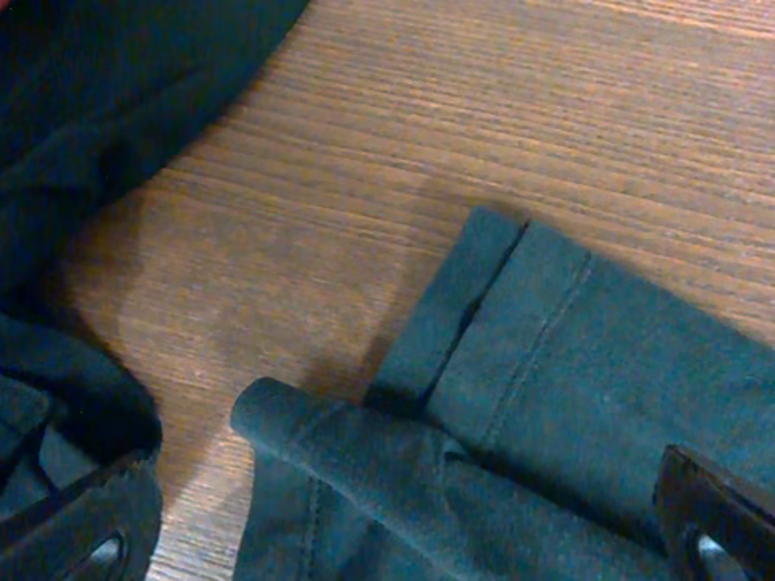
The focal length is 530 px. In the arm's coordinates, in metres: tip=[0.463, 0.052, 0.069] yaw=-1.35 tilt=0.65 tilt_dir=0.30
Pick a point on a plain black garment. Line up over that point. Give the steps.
Plain black garment: at (477, 478)
Going straight down, the gripper lands at: (418, 446)
Error right in the image ~ 0.017 m
Error up in the image ~ -0.009 m
Image right, in the arm's axes = (cos(yaw), sin(yaw)) = (cos(-1.35), sin(-1.35)) = (0.219, -0.976)
Image up, in the arm's axes = (-sin(yaw), cos(yaw)) = (0.976, 0.219)
Move = error right * image right + error up * image up = 0.017 * (0.219, -0.976) + (-0.009) * (0.976, 0.219) = (-0.005, -0.019) m
Target = tip + move = (0.463, 0.052) + (-0.005, -0.019) = (0.458, 0.033) m
Length of the move = sqrt((-0.005)**2 + (-0.019)**2) = 0.01965 m
Lined up already (within 0.02 m)? 0.01965 < 0.02, so yes
